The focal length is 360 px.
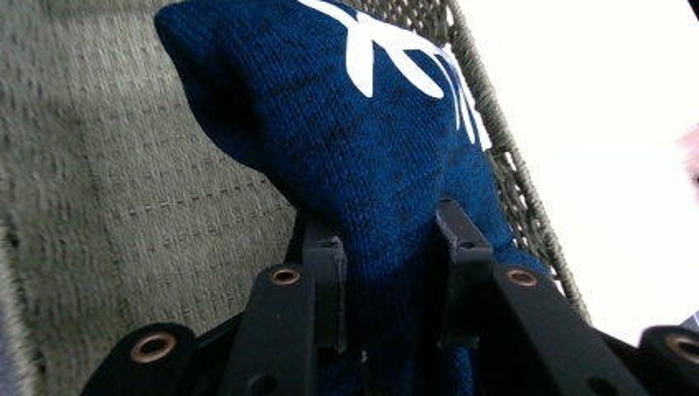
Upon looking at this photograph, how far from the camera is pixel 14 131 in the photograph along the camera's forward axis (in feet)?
0.550

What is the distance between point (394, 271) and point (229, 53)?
0.064 meters

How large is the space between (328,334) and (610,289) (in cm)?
41.0

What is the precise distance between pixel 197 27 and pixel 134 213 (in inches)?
8.32

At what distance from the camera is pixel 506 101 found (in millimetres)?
385

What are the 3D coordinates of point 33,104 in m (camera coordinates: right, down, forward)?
(-0.176, -0.052, 0.198)

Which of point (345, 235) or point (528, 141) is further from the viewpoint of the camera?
point (528, 141)

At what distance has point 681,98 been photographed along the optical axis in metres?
0.481

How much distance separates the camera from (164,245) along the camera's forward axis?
254mm

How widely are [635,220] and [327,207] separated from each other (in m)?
0.460

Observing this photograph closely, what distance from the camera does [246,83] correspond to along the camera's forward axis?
0.278ft

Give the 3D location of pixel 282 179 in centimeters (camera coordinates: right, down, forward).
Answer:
(-1.8, -0.5, 9.5)

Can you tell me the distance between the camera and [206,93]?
0.095m

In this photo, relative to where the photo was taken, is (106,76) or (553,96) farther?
(553,96)

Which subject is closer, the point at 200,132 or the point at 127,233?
the point at 127,233

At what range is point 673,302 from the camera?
39.4 centimetres

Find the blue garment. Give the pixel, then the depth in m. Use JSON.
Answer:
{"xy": [388, 165], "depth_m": 0.089}

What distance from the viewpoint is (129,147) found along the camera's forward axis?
0.261 meters
